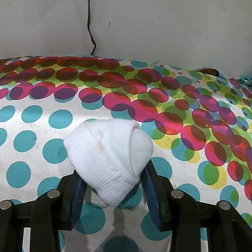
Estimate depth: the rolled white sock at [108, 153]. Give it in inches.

around 3.4 in

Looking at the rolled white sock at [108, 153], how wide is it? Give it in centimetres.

around 4.5 cm

